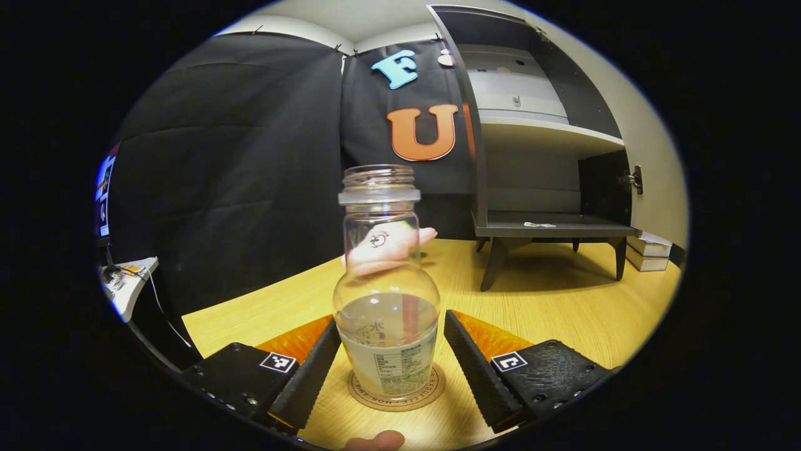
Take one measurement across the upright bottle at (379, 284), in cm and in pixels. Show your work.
Real span ≈ 5.6 cm
Opposite edges: (336, 284), (434, 284)
Span in pixels = 434 − 336 = 98 px
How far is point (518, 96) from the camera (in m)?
0.395
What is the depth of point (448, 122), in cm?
63.3
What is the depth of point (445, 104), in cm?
62.9
